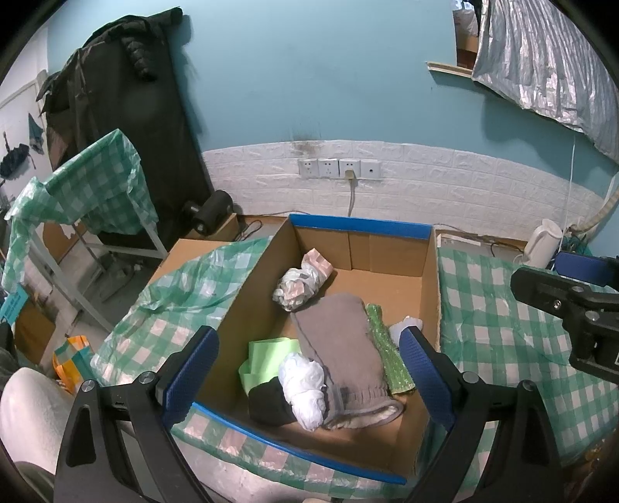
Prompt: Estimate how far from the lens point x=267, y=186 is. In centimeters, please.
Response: 105.6 cm

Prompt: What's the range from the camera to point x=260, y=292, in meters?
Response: 0.320 m

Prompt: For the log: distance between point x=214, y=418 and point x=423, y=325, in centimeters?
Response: 26.1 cm

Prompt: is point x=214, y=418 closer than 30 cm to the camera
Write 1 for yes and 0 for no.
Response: 1

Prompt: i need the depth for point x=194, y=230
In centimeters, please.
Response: 103.5 cm

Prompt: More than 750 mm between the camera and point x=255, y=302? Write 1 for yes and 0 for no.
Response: 0

